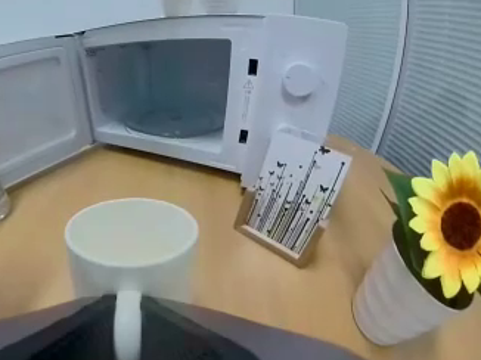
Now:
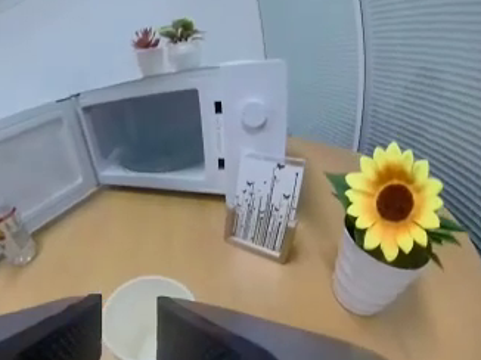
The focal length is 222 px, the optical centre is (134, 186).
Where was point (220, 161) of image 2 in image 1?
[243, 133]
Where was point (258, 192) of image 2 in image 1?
[289, 177]
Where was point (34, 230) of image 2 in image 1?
[10, 186]
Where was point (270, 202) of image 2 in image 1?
[301, 192]
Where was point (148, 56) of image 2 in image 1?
out of view
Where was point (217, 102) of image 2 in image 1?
[253, 60]
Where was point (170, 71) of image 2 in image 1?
[200, 14]
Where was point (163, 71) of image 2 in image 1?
[190, 13]
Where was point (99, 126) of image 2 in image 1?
[103, 72]
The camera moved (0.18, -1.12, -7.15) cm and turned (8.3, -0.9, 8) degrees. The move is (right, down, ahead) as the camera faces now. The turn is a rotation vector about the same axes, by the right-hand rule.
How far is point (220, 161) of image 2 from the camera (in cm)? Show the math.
Same point in image 1: (243, 133)
Lens distortion: too large to triangulate
Estimated depth ≈ 39.9 cm
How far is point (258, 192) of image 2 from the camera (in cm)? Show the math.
Same point in image 1: (289, 177)
Lens distortion: too large to triangulate
Estimated depth ≈ 29.4 cm
